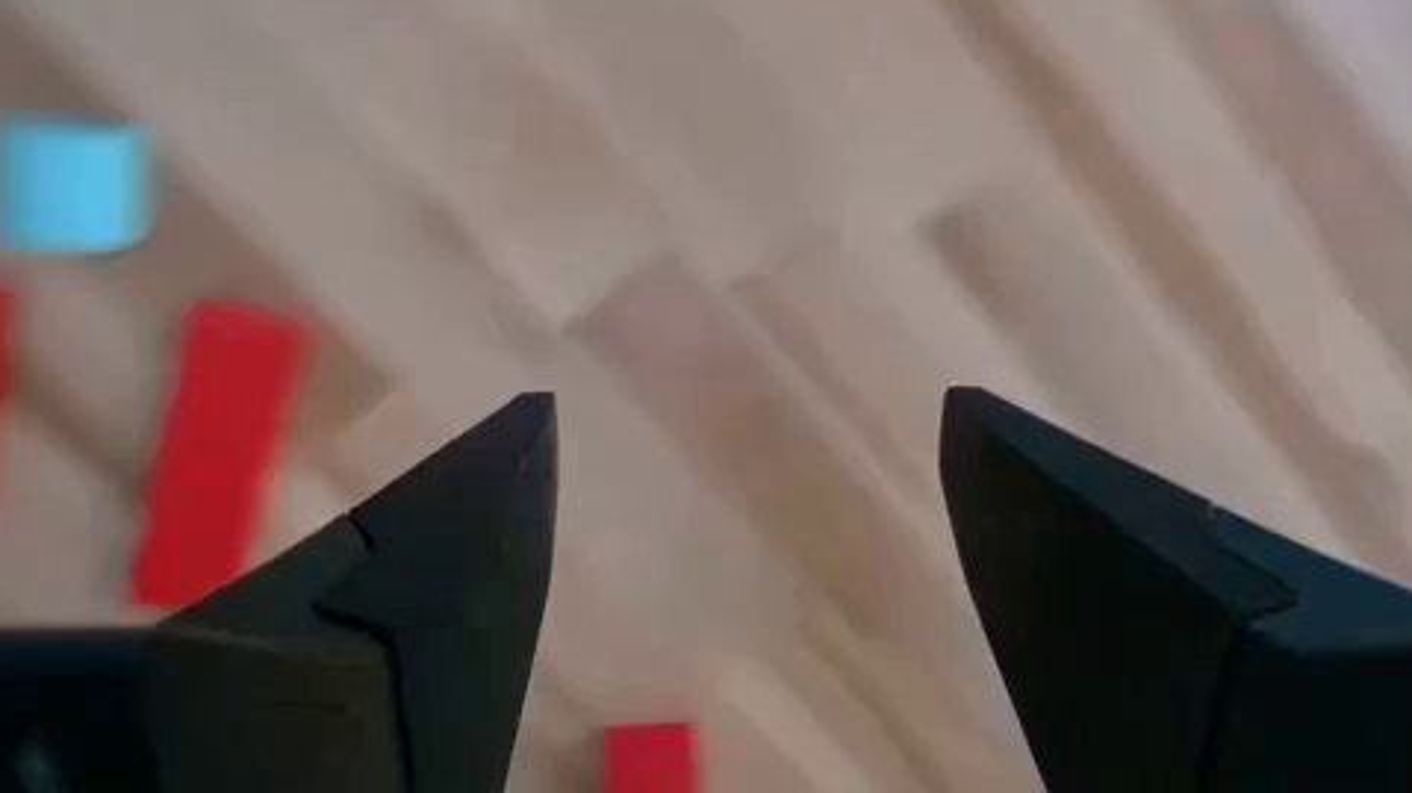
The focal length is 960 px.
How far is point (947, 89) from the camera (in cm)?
25.8
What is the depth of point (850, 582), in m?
0.29
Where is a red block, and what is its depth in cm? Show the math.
Position in the image: (243, 346)
Opposite edges: (159, 444), (267, 474)
Size in pixels = √((267 - 159)² + (474 - 444)²) = 112 px
Real size ≈ 3.1 cm
Depth = focal length × real size / size in pixels = 960 × 3.1 / 112 = 26.6 cm
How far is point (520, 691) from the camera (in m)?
0.09
